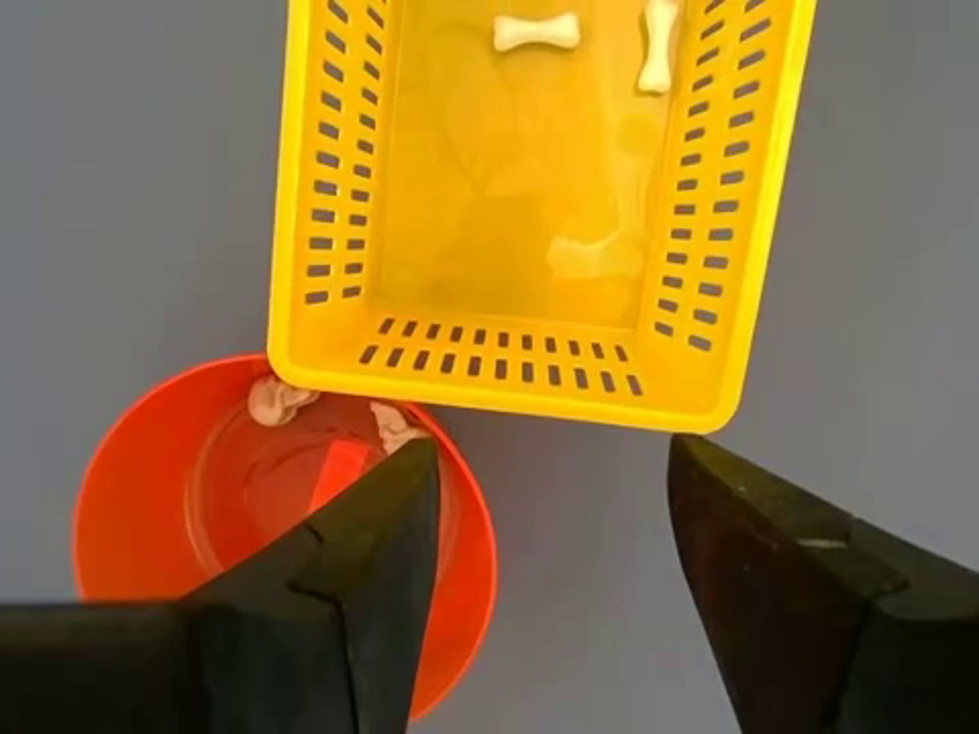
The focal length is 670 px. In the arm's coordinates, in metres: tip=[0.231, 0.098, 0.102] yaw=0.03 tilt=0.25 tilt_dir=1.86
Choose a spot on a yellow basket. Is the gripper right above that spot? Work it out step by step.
Yellow basket: pixel (531, 204)
Going straight down, the gripper lands at: (545, 417)
Gap right in the image ≈ -0.003 m
Gap up in the image ≈ 0.055 m
Image right, in the arm's axes = (cos(yaw), sin(yaw)) = (cos(0.03), sin(0.03)) = (1.000, 0.030)
Image up, in the arm's axes = (-sin(yaw), cos(yaw)) = (-0.030, 1.000)
Move = gap right * image right + gap up * image up = -0.003 * (1.000, 0.030) + 0.055 * (-0.030, 1.000) = (-0.005, 0.055) m
Goal = tip + move = (0.231, 0.098) + (-0.005, 0.055) = (0.226, 0.153) m
Length of the move = sqrt((-0.005)^2 + 0.055^2) = 0.055 m
Lined up (within 0.02 m)? 0.055 >= 0.02, so no
